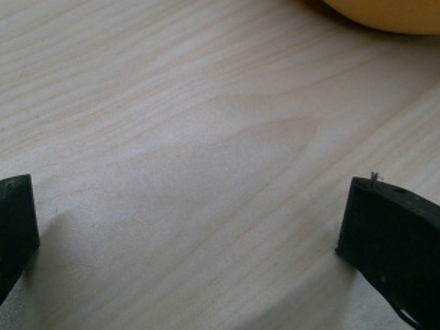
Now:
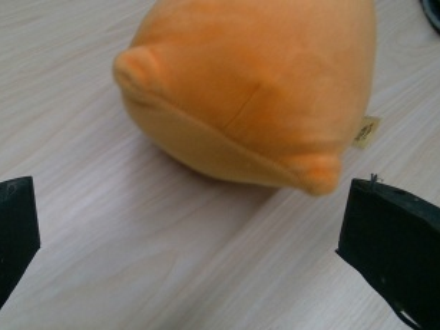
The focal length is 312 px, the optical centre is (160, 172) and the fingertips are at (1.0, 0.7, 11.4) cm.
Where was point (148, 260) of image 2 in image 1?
[276, 124]
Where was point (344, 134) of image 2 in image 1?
out of view
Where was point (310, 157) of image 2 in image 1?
out of view
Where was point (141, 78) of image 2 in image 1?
out of view
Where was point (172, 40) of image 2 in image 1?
out of view
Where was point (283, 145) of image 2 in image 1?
out of view
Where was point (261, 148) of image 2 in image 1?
out of view
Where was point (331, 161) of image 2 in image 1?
out of view
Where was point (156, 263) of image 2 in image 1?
[290, 129]
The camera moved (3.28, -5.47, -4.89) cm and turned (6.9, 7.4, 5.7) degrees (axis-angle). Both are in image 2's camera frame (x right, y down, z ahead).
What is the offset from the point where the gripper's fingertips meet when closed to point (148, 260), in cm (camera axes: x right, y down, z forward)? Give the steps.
Match in image 1: (276, 124)
Lens distortion: small
Corrected for the turn = (276, 124) rotated by (-6.9, -7.4, -5.7) degrees = (228, 154)
Shift in y = 154 - 260 = -106 px
Pixels from centre = 154 - 172 = -18 px
Depth = (focal length * move down - pixels from centre * move ahead) / shift = (312 * (-5.47) - (-18) * (-4.89)) / (-106) = (-1706.64 - 88.02) / (-106) = -1794.66 / (-106) = 16.9 cm
Right of the camera = (x - centre x) * depth / focal length = (148 - 160) * 16.9 / 312 = -0.6 cm
Down from the camera = (y - centre y) * depth / focal length = (260 - 172) * 16.9 / 312 = 4.8 cm
Offset = (right, down, depth) - fingertips = (-0.6, 4.8, 16.9) - (1.0, 0.7, 11.4) = (-1.6, 4.1, 5.5) cm
Between the fingers? no
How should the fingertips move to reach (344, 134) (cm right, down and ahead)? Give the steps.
Match in image 1: out of view, so can't triangulate
Depth ~ 12.3 cm
Right of the camera = (x - centre x) * depth / focal length = (344 - 160) * 12.3 / 312 = 7.3 cm
Down from the camera = (y - centre y) * depth / focal length = (134 - 172) * 12.3 / 312 = -1.5 cm
Offset = (right, down, depth) - fingertips = (7.3, -1.5, 12.3) - (1.0, 0.7, 11.4) = (6.3, -2.2, 0.9) cm
Between the fingers? no
